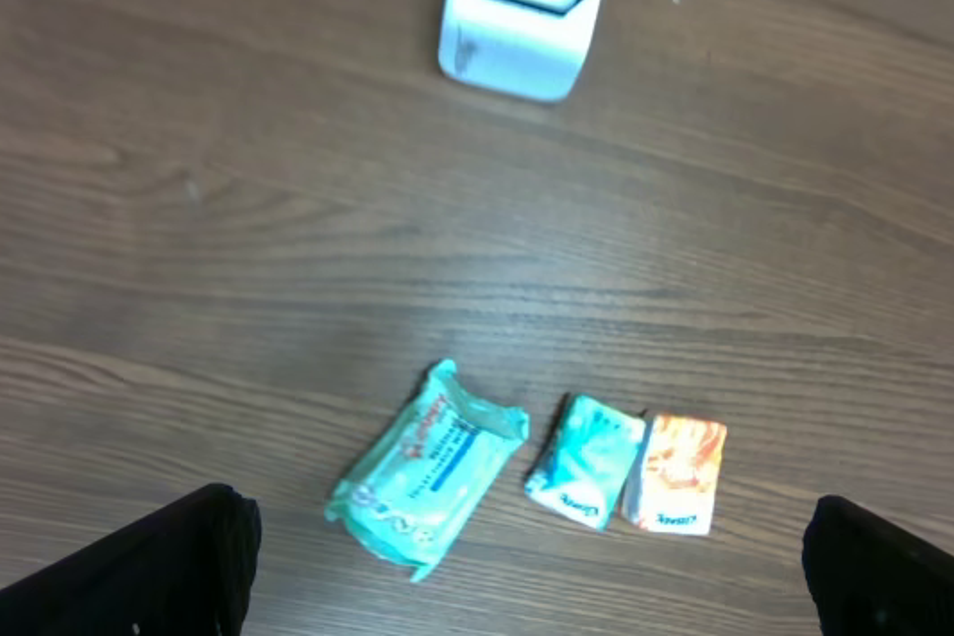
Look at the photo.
- For a two-finger grasp, how wide is the packet near 407,495?
- 70 millimetres
- How long do you think the packet near 407,495 is?
- 111 millimetres
